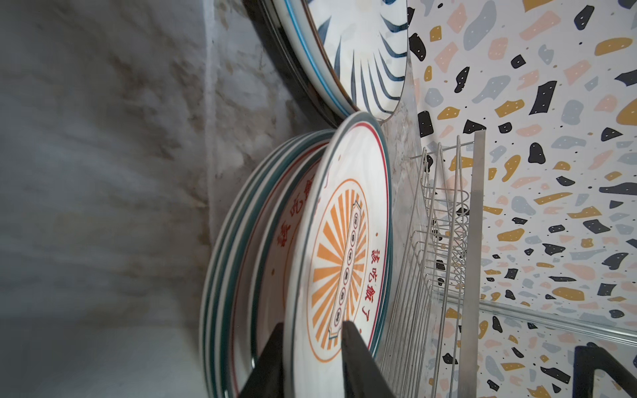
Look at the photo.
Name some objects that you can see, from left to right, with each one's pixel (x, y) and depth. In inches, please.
- white plate with green rim: [243, 249]; 3.6 in
- white plate with blue stripes: [353, 52]; 6.9 in

